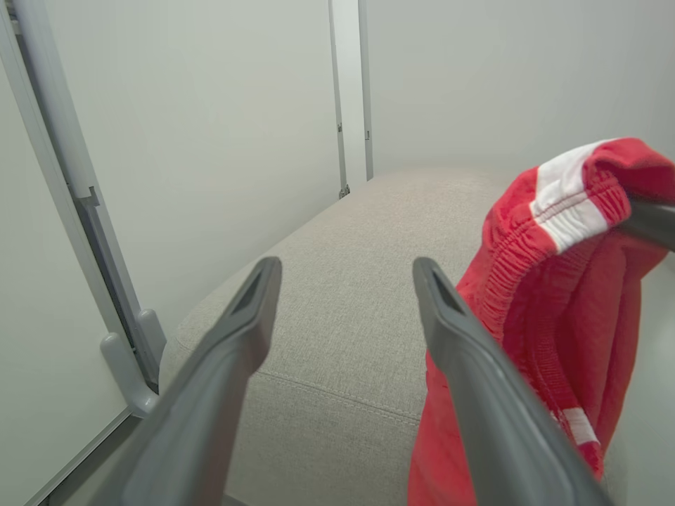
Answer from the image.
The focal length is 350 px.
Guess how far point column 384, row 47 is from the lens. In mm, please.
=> Approximately 1165 millimeters
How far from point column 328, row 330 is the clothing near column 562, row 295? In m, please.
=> Approximately 0.271 meters
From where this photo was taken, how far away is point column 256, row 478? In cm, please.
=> Approximately 42.2 centimeters
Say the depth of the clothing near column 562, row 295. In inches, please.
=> Approximately 7.1 inches
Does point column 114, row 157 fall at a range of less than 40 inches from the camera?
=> Yes
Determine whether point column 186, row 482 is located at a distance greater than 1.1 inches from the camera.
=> Yes
